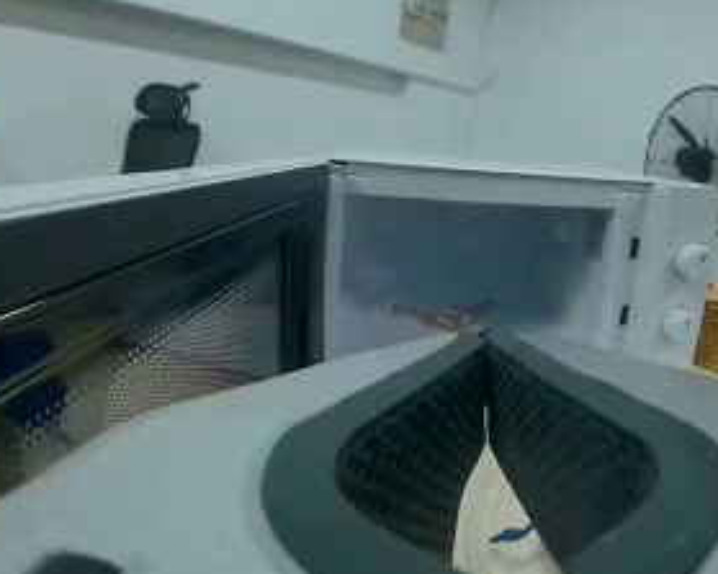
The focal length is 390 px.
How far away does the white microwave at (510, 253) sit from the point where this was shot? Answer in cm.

I'd say 60 cm.

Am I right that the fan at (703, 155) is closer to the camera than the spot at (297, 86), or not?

yes

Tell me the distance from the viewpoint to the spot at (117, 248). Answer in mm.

Somewhere near 120 mm.

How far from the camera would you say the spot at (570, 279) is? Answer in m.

Close to 0.46 m.

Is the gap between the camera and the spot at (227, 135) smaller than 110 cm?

no

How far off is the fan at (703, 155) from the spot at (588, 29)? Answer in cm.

My estimate is 124 cm.

